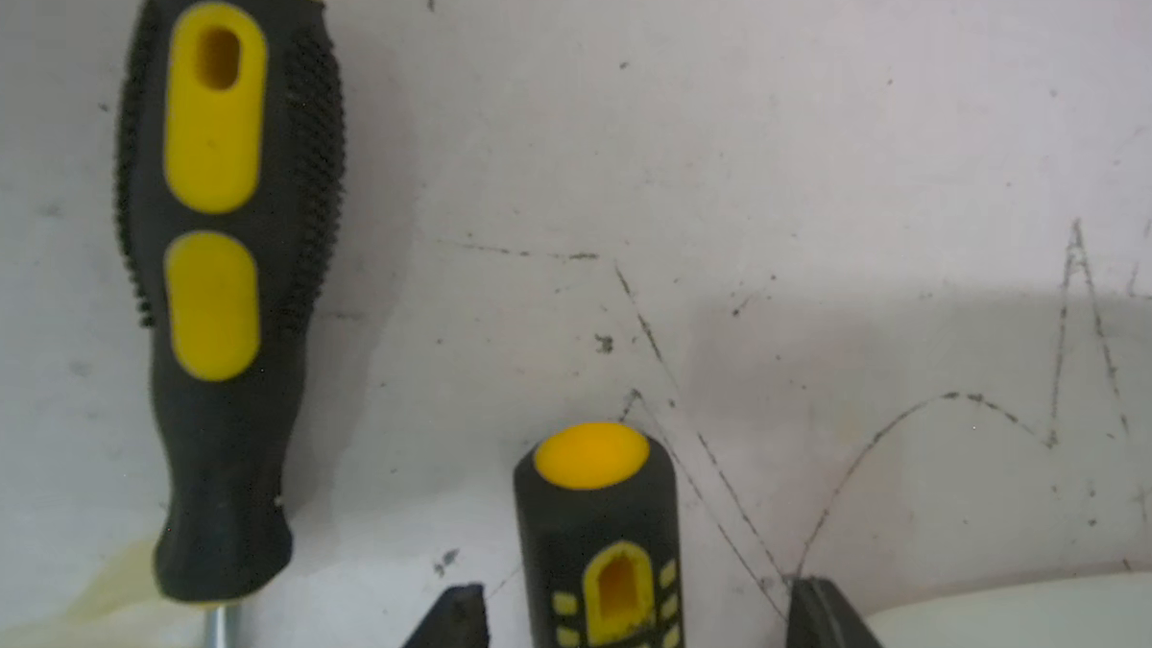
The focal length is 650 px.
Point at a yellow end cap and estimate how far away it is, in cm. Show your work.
Position in the image: (588, 455)
Opposite edges: (535, 456), (648, 456)
Apparent size = 648 - 535 = 113 px
True size ~ 1.8 cm
Depth = focal length * true size / apparent size = 650 * 1.8 / 113 = 10.4 cm
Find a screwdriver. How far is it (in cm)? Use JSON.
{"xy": [230, 104], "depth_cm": 7.8}
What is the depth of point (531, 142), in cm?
11.2
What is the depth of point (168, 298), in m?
0.081
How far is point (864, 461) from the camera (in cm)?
13.9
